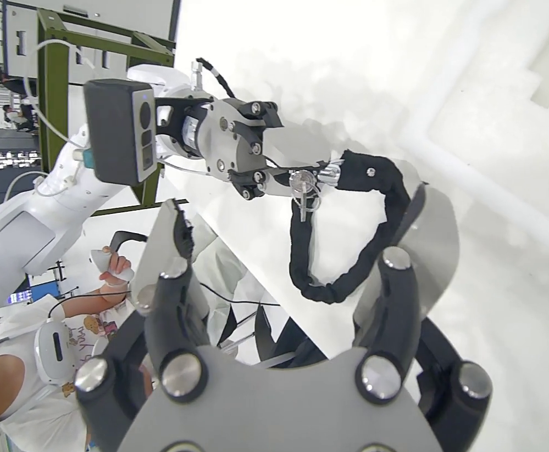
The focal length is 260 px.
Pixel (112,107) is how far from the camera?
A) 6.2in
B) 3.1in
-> A
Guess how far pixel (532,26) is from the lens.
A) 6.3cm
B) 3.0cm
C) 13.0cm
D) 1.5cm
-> C
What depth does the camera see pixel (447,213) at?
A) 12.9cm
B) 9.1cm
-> B
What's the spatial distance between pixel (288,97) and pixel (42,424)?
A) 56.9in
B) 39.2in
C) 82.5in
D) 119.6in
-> B
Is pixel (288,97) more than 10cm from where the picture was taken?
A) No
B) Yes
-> B
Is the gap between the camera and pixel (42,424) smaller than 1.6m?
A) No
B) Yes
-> B
